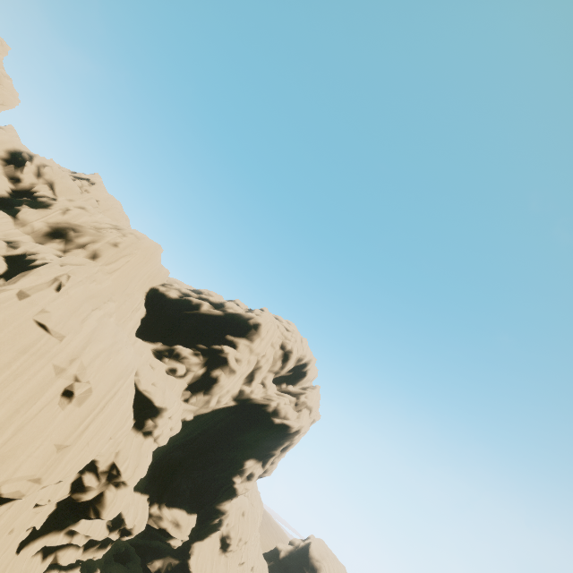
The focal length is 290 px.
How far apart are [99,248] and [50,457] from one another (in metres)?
16.9

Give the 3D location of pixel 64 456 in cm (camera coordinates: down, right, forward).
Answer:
(978, -1277, 1652)

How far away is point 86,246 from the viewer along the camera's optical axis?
2552cm

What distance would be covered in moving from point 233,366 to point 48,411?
63.9 ft

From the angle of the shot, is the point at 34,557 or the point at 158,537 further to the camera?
the point at 158,537

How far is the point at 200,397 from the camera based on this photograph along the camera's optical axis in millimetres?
32969

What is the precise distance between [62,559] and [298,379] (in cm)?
3152

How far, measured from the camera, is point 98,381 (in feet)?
61.4

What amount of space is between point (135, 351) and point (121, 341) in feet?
16.7

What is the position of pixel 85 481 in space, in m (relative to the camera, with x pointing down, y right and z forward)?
(14.84, -15.31, 21.83)

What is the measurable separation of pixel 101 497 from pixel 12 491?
1098 centimetres

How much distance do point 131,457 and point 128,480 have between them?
1.77 metres

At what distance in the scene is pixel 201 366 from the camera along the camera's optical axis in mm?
32250

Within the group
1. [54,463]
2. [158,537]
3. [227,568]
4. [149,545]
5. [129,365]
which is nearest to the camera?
[54,463]

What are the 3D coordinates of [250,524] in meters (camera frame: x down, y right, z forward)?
(41.51, -6.33, 50.03)

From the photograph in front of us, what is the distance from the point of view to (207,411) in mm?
35125

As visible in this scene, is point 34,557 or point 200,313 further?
point 200,313

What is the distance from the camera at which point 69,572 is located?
96.6 feet

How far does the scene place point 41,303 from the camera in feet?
56.0

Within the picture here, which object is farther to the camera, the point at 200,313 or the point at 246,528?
the point at 246,528

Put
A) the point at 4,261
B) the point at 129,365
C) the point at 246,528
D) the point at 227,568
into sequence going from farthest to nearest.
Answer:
the point at 246,528, the point at 227,568, the point at 129,365, the point at 4,261

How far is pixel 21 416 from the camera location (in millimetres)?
15117

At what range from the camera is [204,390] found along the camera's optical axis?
32.8m
